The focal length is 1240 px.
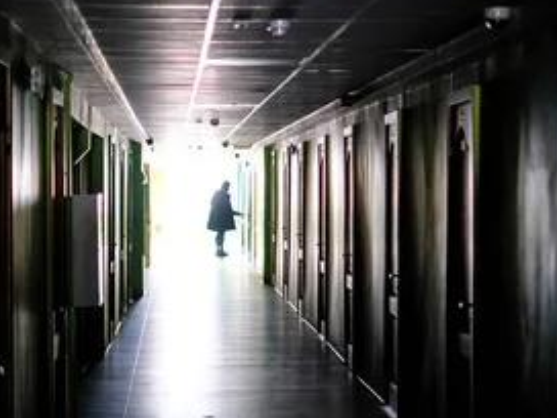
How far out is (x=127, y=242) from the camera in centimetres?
1681

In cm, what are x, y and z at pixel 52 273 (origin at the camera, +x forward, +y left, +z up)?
(679, 122, -35)

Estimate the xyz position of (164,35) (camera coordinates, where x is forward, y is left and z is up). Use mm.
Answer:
(7270, 659, 1006)

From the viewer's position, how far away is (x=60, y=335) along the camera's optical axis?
7171mm

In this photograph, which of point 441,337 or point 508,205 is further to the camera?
point 441,337

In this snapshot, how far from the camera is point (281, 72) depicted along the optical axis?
938cm

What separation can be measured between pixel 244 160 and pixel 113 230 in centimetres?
1637

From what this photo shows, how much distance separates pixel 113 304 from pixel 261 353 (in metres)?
1.98

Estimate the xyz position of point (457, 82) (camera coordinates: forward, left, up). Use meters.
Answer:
(6.95, -1.01, 0.71)

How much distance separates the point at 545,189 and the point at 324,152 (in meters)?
7.69

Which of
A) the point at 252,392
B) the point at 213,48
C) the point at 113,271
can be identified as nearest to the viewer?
the point at 213,48

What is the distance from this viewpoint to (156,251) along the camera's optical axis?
31022 mm

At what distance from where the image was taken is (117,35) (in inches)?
285

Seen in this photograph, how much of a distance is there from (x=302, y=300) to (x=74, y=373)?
8.14 meters

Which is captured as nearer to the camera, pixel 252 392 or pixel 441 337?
pixel 441 337

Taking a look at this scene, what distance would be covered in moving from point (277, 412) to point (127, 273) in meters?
7.92

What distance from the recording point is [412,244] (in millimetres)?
8376

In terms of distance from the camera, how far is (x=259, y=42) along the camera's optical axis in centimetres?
752

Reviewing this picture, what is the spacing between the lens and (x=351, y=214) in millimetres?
10857

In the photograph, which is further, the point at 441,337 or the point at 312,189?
the point at 312,189

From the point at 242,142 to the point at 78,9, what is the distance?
51.6 ft

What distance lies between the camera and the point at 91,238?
22.3ft

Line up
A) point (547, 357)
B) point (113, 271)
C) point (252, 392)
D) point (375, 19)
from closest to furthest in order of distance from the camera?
point (547, 357), point (375, 19), point (252, 392), point (113, 271)
